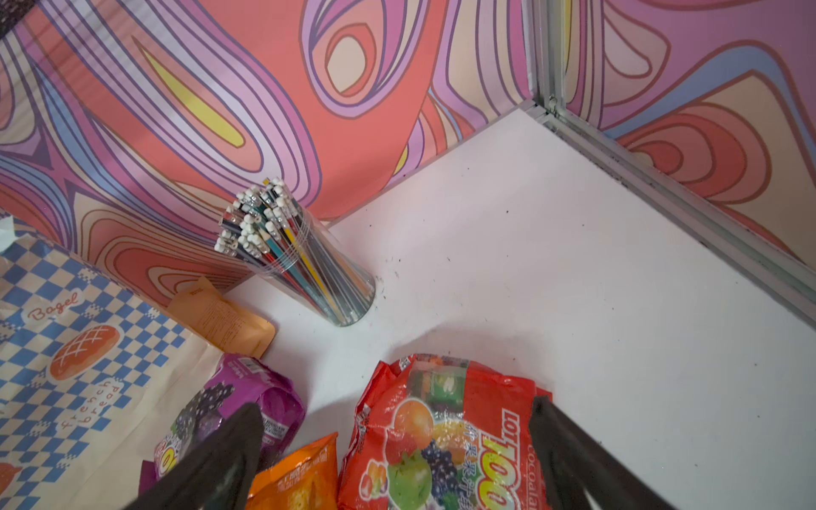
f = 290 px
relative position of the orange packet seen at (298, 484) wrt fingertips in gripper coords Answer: left 7.2 cm, down 17.0 cm and forward 6.6 cm
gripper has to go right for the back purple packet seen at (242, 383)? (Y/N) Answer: N
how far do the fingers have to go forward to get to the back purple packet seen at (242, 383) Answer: 16.1 cm
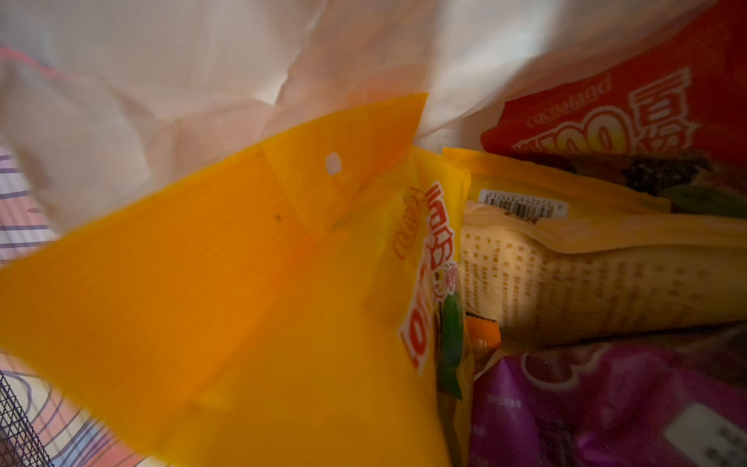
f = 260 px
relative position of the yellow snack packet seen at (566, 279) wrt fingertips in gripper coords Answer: right 8.9 cm, up 1.5 cm and forward 3.5 cm
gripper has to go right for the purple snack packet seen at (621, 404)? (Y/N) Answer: Y
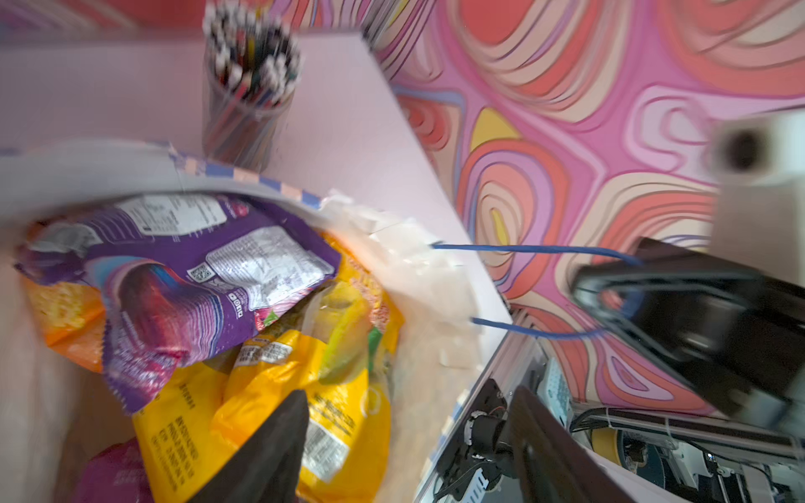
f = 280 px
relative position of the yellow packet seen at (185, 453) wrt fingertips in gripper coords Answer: left 12.5 cm, down 8.5 cm and forward 3.5 cm
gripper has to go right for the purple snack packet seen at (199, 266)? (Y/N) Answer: N
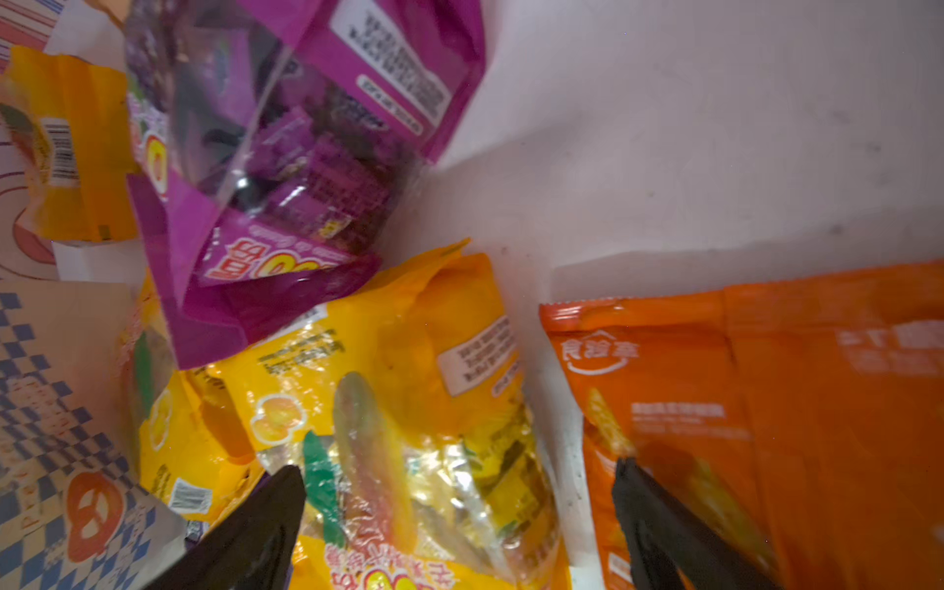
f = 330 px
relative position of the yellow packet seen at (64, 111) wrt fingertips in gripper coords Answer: left 29.0 cm, up 9.1 cm and forward 22.2 cm
